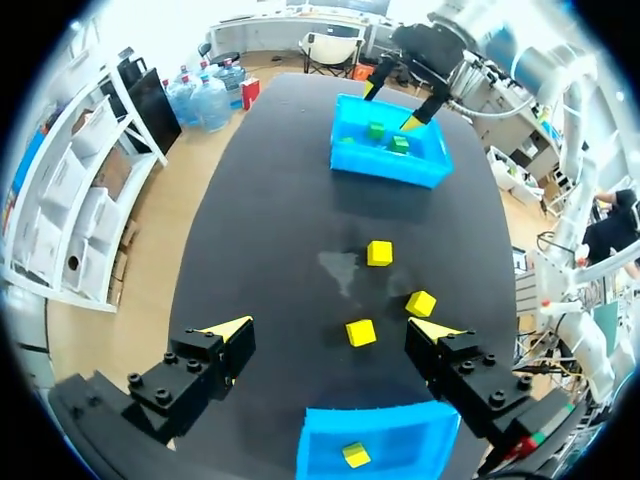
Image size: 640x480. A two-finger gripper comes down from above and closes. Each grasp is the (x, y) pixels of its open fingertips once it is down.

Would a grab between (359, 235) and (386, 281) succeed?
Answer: Yes

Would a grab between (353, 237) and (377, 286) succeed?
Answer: No

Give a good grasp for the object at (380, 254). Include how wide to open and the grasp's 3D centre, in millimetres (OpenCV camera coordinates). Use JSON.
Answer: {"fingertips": [[362, 238], [391, 273]], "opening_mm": 71, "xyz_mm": [74, 18, 320]}

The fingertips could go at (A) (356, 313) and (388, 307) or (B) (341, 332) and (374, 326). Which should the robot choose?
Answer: B

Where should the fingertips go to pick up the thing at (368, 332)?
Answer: [[340, 336], [375, 326]]

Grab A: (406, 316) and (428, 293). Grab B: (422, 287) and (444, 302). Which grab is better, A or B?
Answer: A

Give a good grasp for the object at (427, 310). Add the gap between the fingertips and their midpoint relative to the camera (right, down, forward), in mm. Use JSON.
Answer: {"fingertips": [[410, 321], [427, 291]], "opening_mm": 58, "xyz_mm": [142, 98, 300]}

